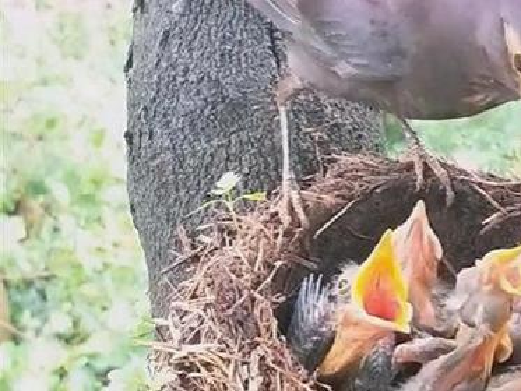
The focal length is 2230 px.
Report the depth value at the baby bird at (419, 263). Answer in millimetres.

Around 626 millimetres.

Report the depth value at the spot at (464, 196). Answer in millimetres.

Around 649 millimetres.

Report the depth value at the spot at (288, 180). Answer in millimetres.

Around 634 millimetres.

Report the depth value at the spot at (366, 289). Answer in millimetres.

Around 598 millimetres.

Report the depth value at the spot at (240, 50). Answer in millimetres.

Around 681 millimetres.

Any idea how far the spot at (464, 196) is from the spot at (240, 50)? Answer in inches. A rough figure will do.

approx 3 inches

